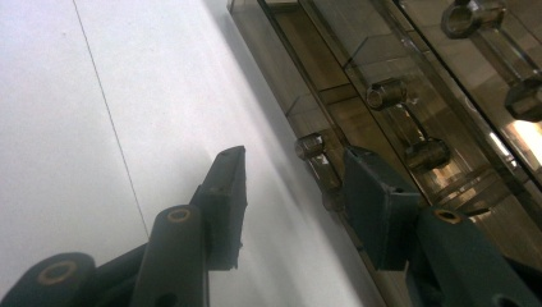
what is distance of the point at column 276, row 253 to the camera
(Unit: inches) 4.6
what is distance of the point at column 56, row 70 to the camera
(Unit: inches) 4.8
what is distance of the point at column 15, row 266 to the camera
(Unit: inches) 3.6
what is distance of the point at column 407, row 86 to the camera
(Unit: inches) 3.7
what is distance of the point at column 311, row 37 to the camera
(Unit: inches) 5.0
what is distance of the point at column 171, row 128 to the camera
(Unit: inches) 4.9
